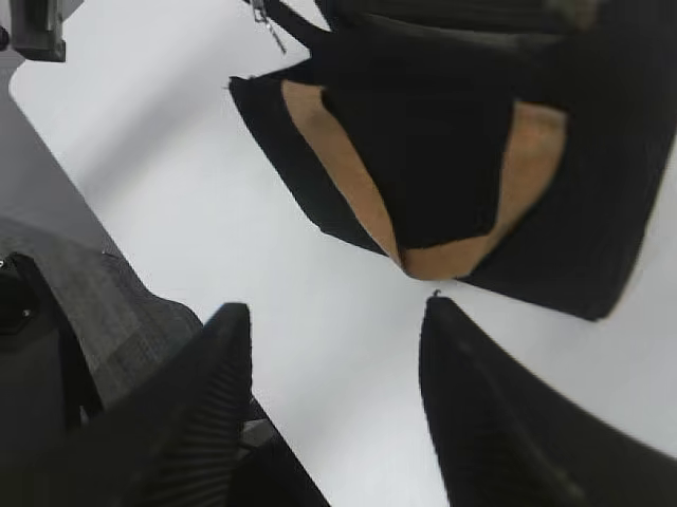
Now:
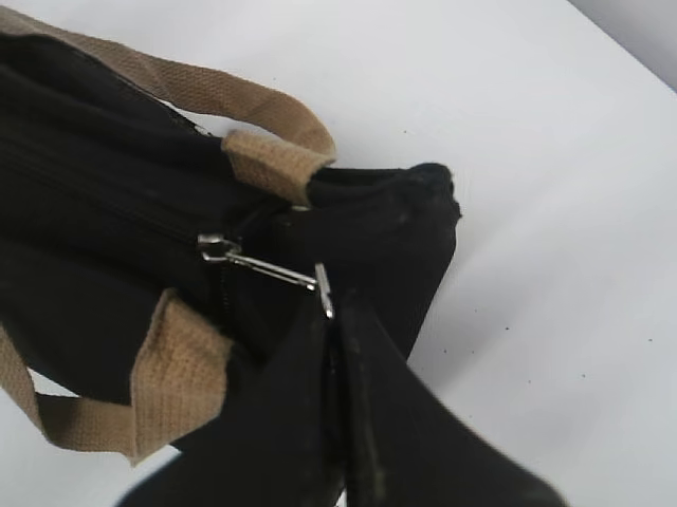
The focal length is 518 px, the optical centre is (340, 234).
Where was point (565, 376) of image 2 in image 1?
out of view
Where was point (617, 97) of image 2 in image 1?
out of view
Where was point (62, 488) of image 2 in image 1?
[408, 332]
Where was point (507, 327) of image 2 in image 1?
out of view
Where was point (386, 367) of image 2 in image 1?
on the gripper
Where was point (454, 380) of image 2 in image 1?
out of view
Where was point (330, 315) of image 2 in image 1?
on the gripper
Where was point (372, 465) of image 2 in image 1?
on the gripper
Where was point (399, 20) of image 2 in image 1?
out of view
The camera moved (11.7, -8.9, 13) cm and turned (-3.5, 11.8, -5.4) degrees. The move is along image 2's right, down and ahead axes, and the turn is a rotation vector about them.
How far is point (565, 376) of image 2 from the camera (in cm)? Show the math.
In image 1: out of view, so can't triangulate
Depth by eye ~ 27.7 cm
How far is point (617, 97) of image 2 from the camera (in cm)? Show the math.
In image 1: out of view, so can't triangulate
Depth by eye ~ 31.1 cm
